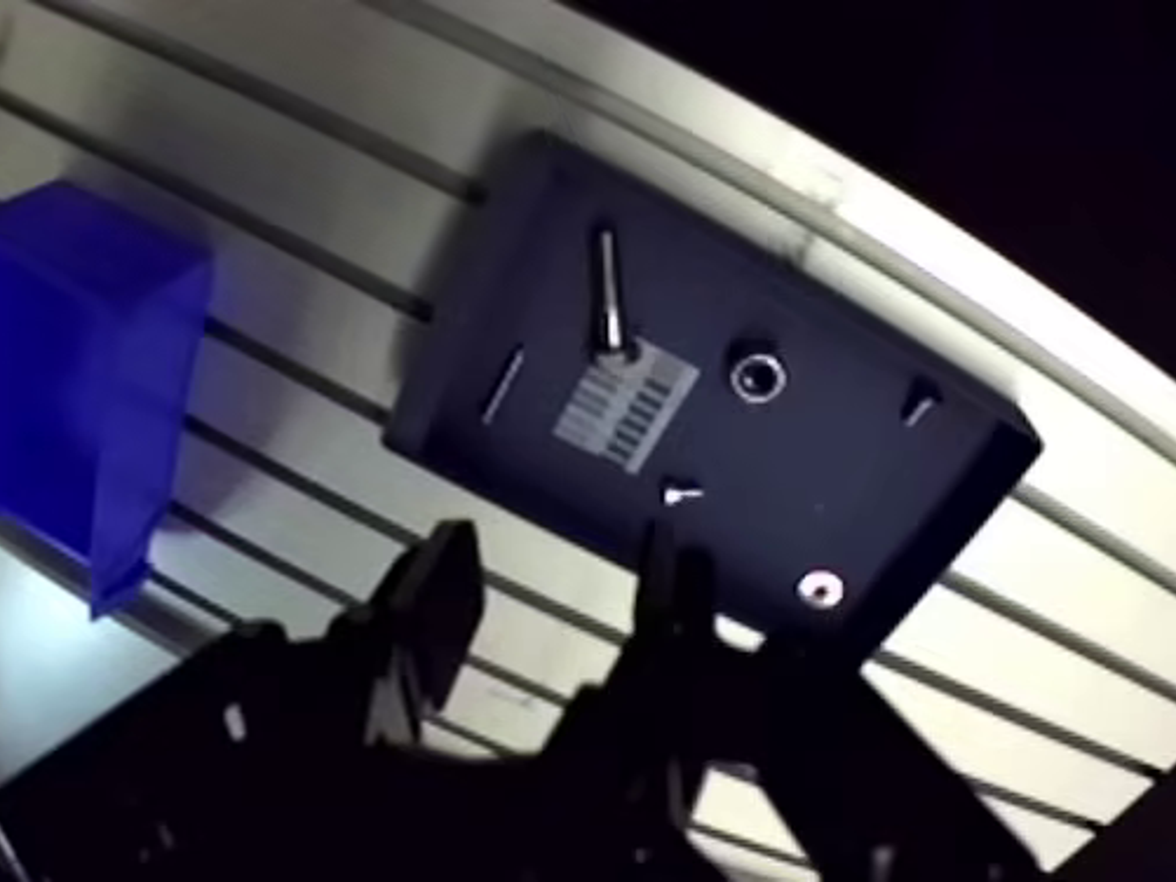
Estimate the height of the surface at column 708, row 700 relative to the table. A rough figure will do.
Its height is 21 cm.
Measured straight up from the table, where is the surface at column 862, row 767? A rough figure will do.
It's 24 cm up.
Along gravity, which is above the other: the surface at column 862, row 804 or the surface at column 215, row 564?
It's the surface at column 862, row 804.
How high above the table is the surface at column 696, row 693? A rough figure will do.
It's 21 cm up.
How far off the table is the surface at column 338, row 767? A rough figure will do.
Its height is 24 cm.
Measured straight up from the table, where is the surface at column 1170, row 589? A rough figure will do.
It's 0 cm up.
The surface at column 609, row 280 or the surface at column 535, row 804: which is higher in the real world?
The surface at column 535, row 804 is higher.
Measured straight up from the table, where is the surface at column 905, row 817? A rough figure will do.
It's 24 cm up.
